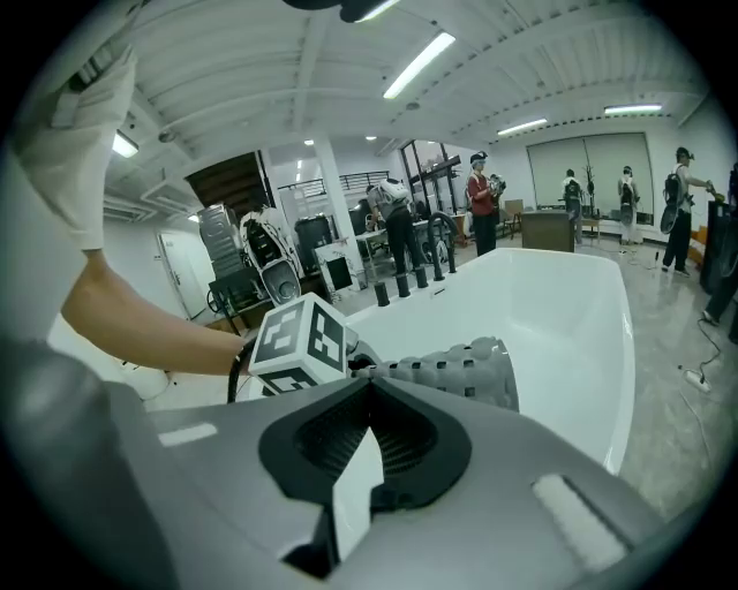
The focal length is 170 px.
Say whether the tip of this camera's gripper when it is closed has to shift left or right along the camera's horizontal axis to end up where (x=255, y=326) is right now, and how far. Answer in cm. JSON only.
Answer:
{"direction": "left", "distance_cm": 181.3}

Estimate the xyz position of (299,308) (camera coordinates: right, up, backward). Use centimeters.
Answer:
(-7.1, -1.7, -16.2)

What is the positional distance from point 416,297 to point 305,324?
0.58 meters

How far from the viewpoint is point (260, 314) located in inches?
91.31

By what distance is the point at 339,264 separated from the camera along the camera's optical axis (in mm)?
2304

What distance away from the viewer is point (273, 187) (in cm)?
236.3

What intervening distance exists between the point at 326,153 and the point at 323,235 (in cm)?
134.0

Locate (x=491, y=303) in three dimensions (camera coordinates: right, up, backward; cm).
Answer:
(69.6, -7.3, -88.7)

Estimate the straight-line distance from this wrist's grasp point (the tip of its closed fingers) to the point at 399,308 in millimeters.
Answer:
554

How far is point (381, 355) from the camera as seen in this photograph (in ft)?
2.12

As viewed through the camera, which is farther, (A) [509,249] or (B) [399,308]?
(A) [509,249]

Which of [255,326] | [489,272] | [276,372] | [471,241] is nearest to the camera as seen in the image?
[276,372]

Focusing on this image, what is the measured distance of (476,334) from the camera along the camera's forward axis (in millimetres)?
856

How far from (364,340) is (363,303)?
152.4 cm

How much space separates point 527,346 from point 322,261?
7.273 feet

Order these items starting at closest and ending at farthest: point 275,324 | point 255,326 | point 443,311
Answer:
point 275,324
point 443,311
point 255,326

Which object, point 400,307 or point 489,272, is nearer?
point 400,307

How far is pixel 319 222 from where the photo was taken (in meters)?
2.70

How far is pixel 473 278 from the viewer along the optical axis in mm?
803

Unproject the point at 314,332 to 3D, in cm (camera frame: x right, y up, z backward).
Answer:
(-5.1, -3.7, -14.8)

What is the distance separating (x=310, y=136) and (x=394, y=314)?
3.10 metres

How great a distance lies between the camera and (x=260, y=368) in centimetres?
13.3

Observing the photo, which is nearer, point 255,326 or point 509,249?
point 509,249

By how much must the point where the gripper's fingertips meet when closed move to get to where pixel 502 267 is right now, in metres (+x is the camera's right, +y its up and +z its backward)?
(0.797, 0.194, -0.795)

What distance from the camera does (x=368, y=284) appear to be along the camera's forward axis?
9.024 ft

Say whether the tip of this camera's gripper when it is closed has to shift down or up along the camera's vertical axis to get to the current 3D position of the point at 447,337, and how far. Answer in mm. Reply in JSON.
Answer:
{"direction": "down", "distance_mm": 166}

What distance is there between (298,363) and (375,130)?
3.90m
